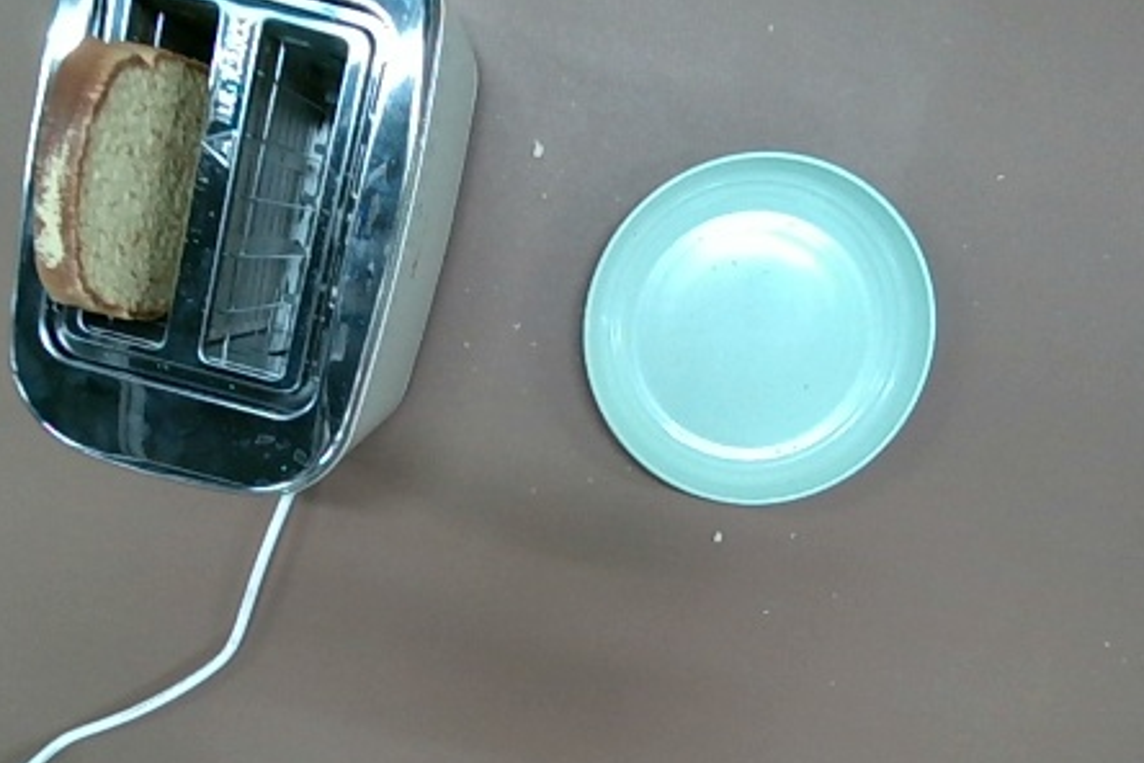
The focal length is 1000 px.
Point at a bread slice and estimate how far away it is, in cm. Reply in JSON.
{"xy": [122, 122], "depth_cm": 36.8}
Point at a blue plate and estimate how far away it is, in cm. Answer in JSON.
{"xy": [758, 318], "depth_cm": 57.9}
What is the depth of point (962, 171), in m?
0.56
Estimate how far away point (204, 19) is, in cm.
39.5
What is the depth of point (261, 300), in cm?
45.1
